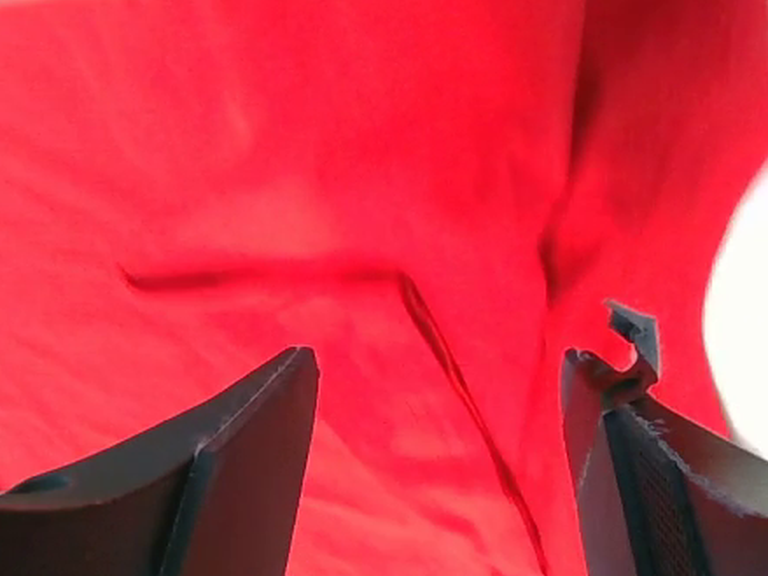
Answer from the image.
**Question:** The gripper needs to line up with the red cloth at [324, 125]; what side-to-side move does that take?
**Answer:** left 1.5 inches

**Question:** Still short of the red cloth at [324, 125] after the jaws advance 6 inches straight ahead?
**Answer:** no

